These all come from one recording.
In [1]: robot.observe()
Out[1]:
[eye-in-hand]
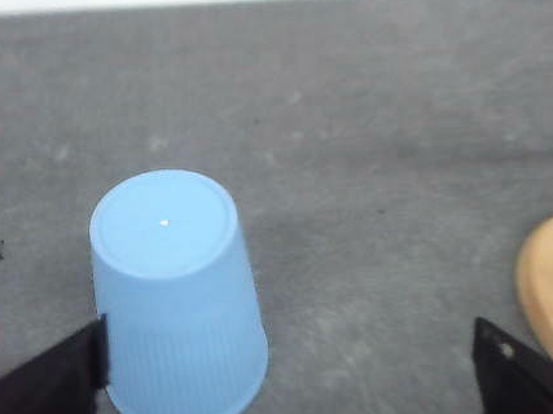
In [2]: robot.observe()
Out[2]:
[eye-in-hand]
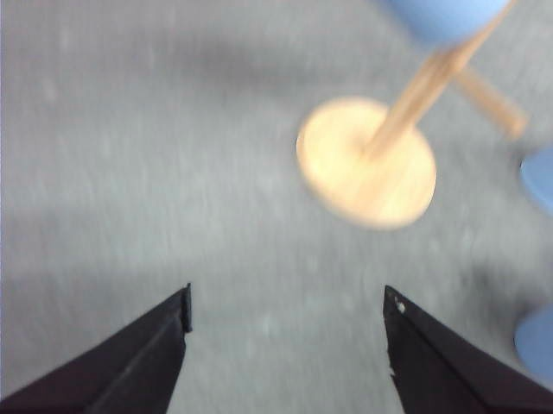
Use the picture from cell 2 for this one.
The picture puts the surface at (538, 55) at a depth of 61.7 cm.
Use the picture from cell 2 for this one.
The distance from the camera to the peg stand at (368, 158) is 40.1 cm.
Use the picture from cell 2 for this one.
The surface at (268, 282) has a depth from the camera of 32.4 cm.
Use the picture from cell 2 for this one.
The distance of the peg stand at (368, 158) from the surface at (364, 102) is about 8.0 cm.
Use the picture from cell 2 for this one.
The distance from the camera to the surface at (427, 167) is 41.9 cm.
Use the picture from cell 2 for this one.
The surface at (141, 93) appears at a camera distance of 38.5 cm.
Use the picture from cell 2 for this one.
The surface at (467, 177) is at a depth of 44.5 cm.
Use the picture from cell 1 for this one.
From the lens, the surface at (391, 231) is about 37.4 cm away.
